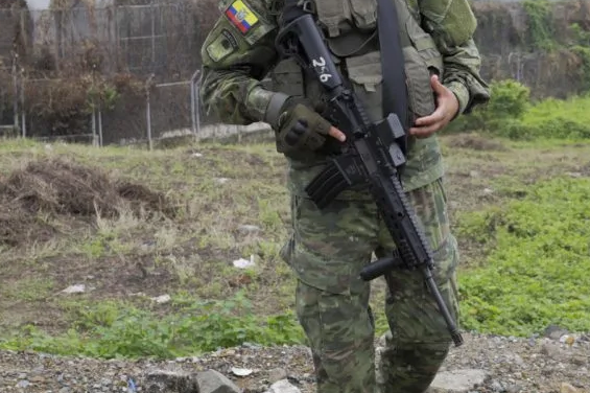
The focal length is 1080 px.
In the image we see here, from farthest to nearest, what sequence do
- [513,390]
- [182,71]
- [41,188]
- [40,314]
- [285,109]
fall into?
[182,71] > [41,188] > [40,314] > [513,390] > [285,109]

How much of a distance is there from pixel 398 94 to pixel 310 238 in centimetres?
49

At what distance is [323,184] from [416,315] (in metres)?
0.48

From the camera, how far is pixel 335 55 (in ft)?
10.3

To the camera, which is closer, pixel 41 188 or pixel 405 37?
pixel 405 37

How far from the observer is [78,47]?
1624cm

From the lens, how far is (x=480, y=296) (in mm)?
6959

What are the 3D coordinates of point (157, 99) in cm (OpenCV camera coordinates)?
(-207, -146, 1653)

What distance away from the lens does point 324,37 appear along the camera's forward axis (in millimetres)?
3109

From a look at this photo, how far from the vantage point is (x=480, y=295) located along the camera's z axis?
6982 mm

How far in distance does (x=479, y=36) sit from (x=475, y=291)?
16.1 m

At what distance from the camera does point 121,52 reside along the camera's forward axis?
654 inches

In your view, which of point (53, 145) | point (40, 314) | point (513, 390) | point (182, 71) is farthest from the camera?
point (182, 71)

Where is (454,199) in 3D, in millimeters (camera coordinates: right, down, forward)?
(1740, 29, 11704)

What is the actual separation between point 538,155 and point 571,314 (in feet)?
31.9

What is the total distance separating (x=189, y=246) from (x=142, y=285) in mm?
1153

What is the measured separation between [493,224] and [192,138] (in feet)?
25.1

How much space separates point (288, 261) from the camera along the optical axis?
3.34 m

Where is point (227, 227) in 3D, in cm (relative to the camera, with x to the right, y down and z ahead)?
(-58, 26, 947)

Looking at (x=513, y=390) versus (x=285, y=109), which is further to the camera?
(x=513, y=390)

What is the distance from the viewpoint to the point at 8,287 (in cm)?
751

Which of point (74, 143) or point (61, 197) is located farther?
point (74, 143)

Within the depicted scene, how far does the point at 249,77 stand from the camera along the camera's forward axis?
3249 mm
